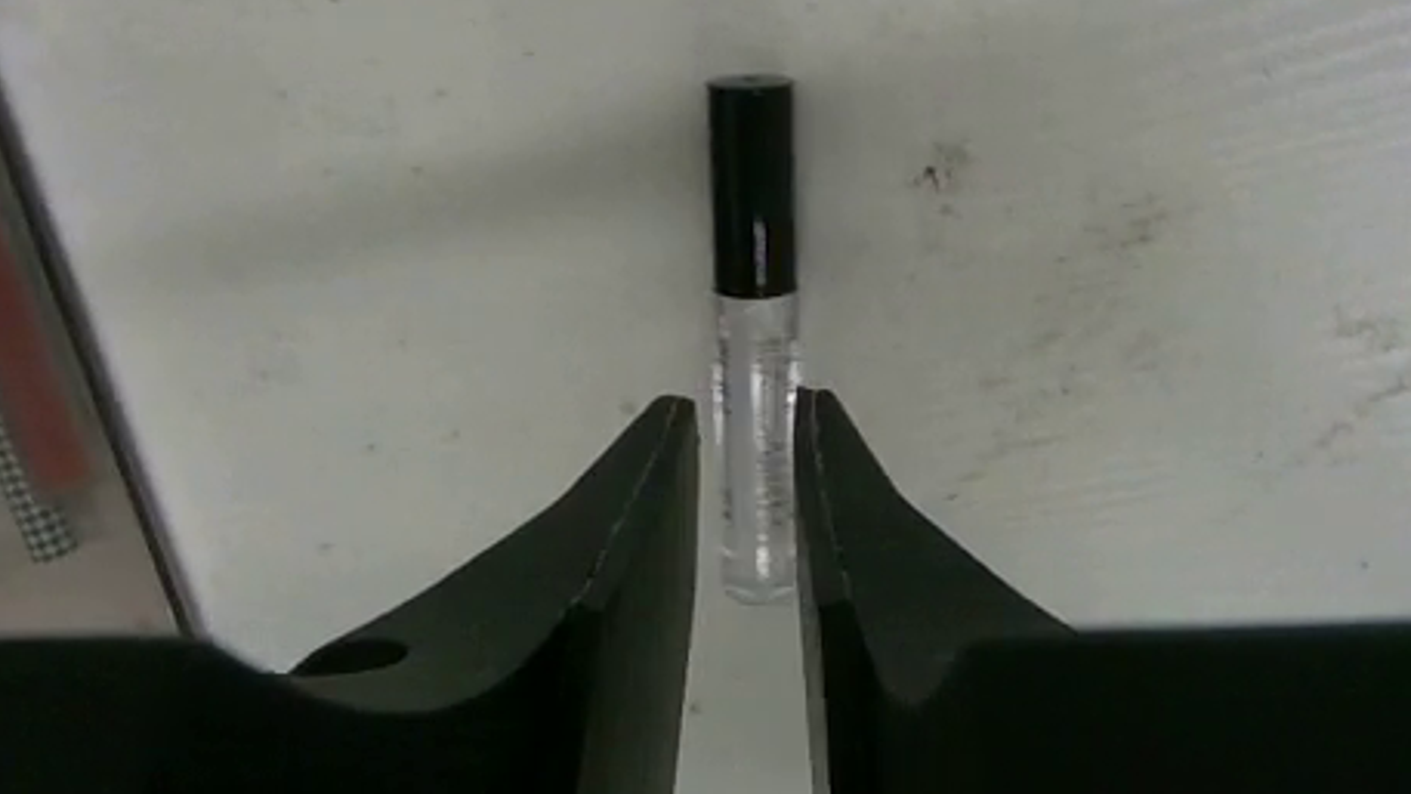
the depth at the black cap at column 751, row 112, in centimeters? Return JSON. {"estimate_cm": 18.9}
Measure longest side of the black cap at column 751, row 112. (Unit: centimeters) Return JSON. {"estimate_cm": 3.5}
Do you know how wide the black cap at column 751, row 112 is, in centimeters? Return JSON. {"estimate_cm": 1.3}
